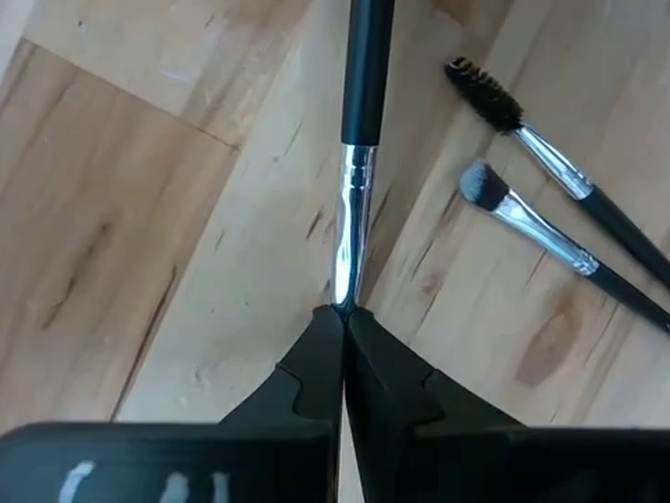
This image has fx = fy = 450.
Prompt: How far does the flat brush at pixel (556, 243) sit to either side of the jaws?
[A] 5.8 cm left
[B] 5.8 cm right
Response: [B] 5.8 cm right

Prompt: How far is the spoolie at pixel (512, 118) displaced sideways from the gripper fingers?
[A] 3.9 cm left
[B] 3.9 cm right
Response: [B] 3.9 cm right

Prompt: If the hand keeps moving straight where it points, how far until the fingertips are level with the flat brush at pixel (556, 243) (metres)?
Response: 0.022 m

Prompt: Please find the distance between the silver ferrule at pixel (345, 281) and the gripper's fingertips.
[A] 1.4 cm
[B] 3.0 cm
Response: [A] 1.4 cm

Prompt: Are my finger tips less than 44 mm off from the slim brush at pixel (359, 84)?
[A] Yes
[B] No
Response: [B] No

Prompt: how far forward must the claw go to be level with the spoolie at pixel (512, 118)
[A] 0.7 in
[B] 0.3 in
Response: [A] 0.7 in

